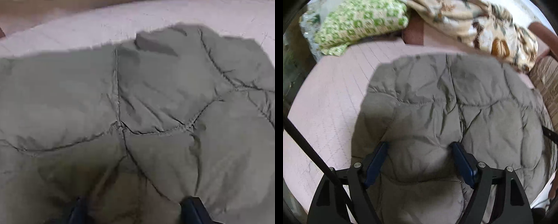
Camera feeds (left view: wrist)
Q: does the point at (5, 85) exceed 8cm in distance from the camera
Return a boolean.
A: true
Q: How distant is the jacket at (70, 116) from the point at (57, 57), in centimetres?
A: approximately 5.6cm
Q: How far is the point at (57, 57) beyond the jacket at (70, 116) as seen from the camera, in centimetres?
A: approximately 3.0cm
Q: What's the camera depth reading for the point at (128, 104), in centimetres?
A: approximately 13.5cm
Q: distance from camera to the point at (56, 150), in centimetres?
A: approximately 12.0cm
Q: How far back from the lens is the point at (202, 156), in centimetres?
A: approximately 11.5cm
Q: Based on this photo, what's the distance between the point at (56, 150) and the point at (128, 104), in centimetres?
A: approximately 4.9cm
